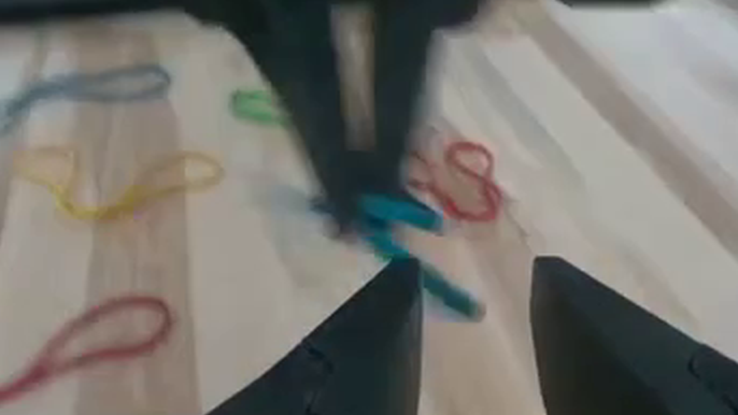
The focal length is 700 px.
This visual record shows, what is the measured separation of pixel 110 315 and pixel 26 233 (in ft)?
0.257

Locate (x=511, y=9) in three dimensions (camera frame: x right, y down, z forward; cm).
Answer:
(12.0, -16.8, 57.4)

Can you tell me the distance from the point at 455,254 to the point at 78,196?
0.670ft

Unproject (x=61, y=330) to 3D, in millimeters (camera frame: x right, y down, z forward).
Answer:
(-133, 53, 314)

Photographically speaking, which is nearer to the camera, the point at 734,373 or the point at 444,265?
the point at 734,373

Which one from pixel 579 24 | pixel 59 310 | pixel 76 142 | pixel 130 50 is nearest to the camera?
pixel 59 310

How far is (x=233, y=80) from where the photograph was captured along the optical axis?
47.8 cm

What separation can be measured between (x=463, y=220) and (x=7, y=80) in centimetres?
32.6

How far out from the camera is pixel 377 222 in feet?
0.403

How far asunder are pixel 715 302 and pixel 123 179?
314 mm

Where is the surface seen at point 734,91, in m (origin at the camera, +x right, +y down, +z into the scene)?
(0.259, -0.082, 0.472)

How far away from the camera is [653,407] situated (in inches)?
2.54

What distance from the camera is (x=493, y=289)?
1.084 ft

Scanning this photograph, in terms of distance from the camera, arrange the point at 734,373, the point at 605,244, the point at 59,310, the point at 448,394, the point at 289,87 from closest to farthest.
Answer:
the point at 734,373
the point at 289,87
the point at 448,394
the point at 59,310
the point at 605,244

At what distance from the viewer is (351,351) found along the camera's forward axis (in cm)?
7.4

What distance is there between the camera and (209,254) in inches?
13.77

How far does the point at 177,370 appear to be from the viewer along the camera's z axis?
29.8cm

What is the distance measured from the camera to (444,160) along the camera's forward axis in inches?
16.10

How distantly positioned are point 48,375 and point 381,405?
272 mm

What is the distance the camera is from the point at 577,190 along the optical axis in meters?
0.387

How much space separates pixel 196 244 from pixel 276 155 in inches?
3.21

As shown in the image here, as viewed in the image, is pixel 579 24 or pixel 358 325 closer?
pixel 358 325

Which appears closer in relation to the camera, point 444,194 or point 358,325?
point 358,325
